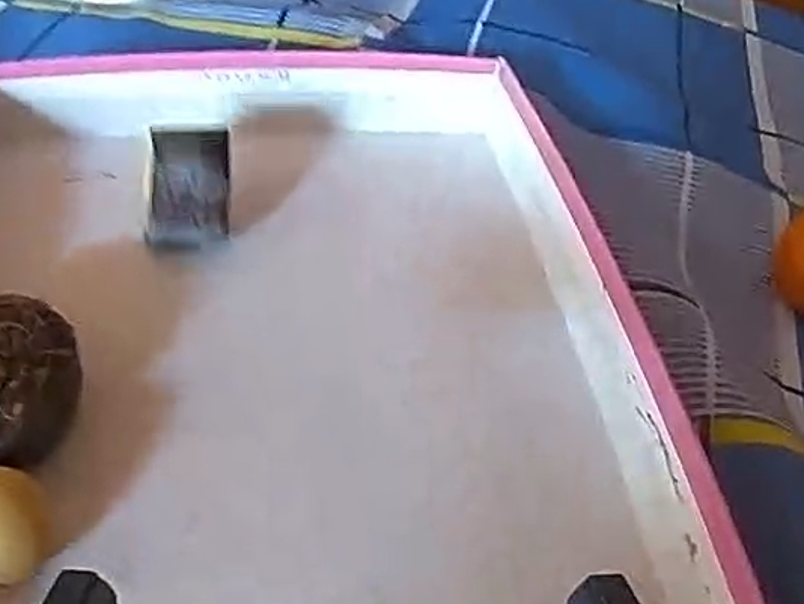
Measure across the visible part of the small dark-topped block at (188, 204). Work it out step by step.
True span ≈ 3.5 cm
Edge pixels: (187, 250), (192, 128)
Span in the image = √((192 − 187)² + (250 − 128)²) = 122 px
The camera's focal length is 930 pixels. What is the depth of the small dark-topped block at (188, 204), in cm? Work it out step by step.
Distance = focal length × true span ÷ span in the image = 930 × 3.5 ÷ 122 = 26.7 cm
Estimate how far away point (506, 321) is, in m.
0.259
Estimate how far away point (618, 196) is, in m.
0.315
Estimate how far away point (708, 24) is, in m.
0.439
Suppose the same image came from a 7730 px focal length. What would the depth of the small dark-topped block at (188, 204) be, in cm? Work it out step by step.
Distance = focal length × true span ÷ span in the image = 7730 × 3.5 ÷ 122 = 221.8 cm
